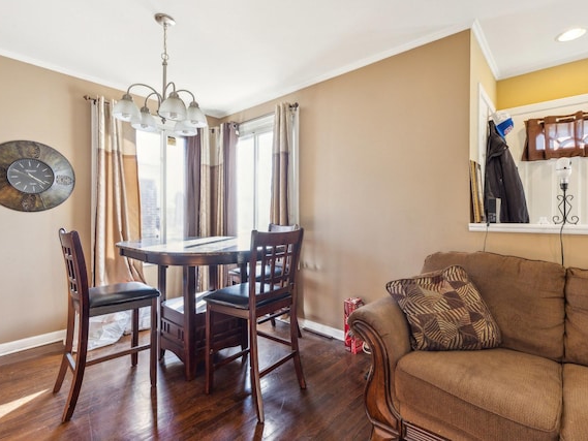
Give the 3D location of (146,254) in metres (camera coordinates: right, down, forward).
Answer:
(-0.92, 0.21, 1.91)

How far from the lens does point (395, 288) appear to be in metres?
1.72

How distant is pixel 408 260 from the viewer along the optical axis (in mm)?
2412

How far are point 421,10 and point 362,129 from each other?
36.7 inches

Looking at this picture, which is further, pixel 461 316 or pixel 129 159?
pixel 129 159

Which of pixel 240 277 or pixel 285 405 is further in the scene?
pixel 240 277

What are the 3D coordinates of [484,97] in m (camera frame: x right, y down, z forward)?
(1.54, -0.99, 2.42)

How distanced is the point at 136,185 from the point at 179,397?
2.24 metres

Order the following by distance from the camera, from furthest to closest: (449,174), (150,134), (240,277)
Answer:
(150,134), (240,277), (449,174)

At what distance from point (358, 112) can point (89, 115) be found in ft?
8.59

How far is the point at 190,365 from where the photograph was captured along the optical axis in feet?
7.02

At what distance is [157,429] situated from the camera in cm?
164

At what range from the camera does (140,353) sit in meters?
2.52

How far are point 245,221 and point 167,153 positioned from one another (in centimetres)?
124

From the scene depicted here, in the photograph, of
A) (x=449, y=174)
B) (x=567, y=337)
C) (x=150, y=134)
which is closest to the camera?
(x=567, y=337)

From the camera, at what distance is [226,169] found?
12.7 ft

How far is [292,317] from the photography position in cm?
207

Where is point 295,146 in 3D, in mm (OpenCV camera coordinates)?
(14, -785, 3191)

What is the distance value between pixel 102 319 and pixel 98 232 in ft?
2.69

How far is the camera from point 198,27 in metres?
2.23

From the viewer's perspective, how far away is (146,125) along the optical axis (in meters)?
2.30

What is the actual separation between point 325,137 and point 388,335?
2.02 m

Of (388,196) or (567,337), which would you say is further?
(388,196)
